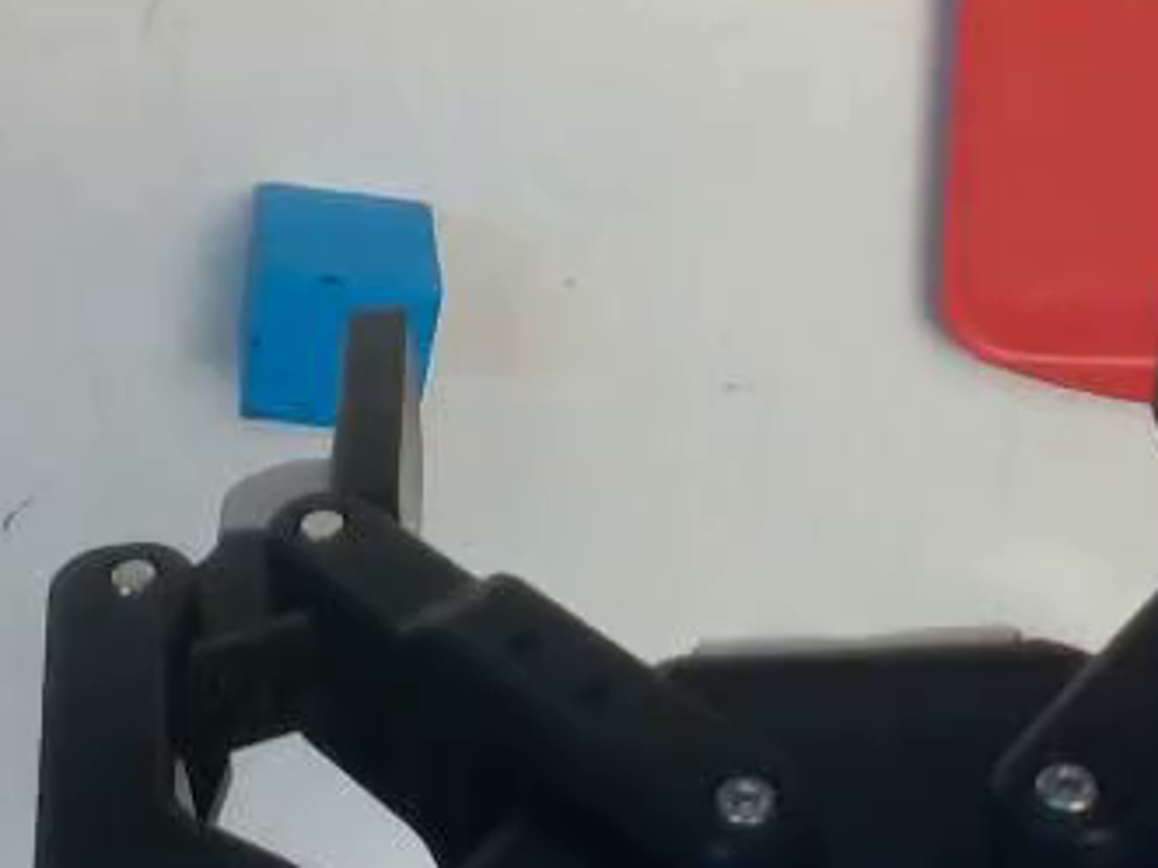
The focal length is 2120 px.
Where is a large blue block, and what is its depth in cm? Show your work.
Location: (330, 253)
Opposite edges: (328, 422), (355, 193)
Size in the image = sqrt((355 - 328)**2 + (422 - 193)**2) = 231 px
Physical size ~ 6.5 cm
Depth = focal length * physical size / size in the image = 2120 * 6.5 / 231 = 59.7 cm
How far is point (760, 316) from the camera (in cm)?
63.7
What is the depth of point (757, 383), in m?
0.65
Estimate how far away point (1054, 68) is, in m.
0.59
